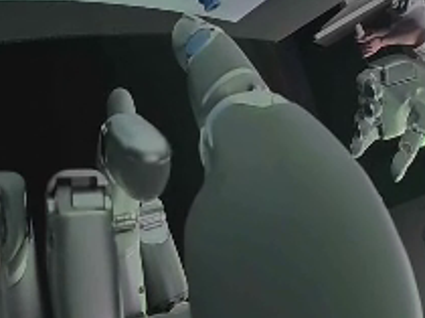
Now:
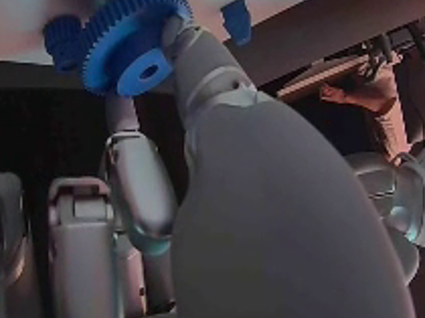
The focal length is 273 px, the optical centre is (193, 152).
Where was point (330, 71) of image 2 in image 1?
[365, 8]
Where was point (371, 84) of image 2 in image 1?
[405, 15]
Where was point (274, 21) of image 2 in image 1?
out of view
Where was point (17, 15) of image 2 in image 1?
out of view
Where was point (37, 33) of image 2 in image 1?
out of view
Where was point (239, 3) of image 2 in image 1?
out of view
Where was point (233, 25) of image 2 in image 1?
out of view
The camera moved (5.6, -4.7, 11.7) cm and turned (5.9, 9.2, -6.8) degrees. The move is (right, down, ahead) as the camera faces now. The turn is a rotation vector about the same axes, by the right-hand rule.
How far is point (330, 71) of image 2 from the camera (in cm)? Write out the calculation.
In image 1: (365, 8)
Lens distortion: too large to triangulate
Estimated depth ≈ 149.3 cm
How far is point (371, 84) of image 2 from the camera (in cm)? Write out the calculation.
In image 1: (405, 15)
Lens distortion: too large to triangulate
Estimated depth ≈ 139.8 cm
